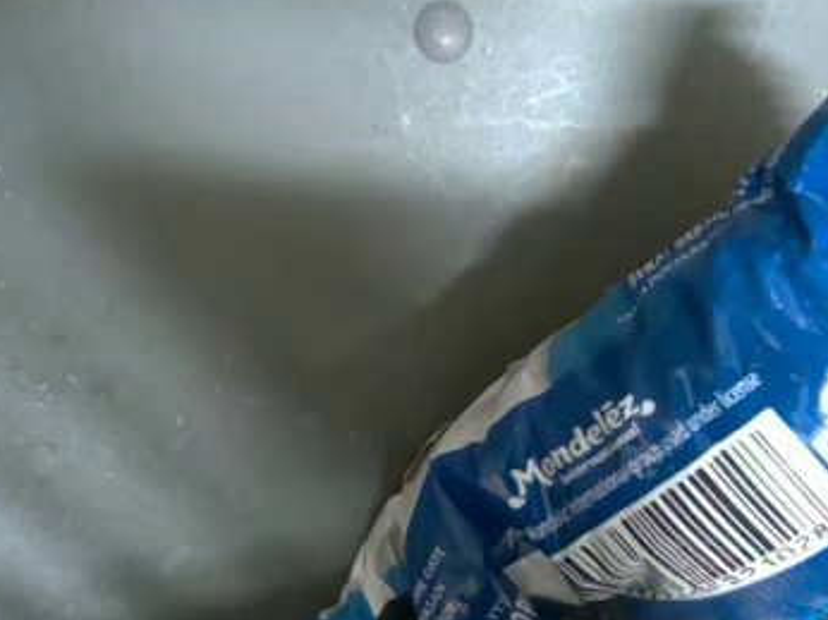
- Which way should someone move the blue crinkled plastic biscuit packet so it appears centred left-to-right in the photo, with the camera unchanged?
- Left.
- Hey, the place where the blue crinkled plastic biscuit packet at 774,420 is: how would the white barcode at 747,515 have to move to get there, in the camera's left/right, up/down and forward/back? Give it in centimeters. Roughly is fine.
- Right by 0 centimeters, then up by 1 centimeter, then back by 0 centimeters.
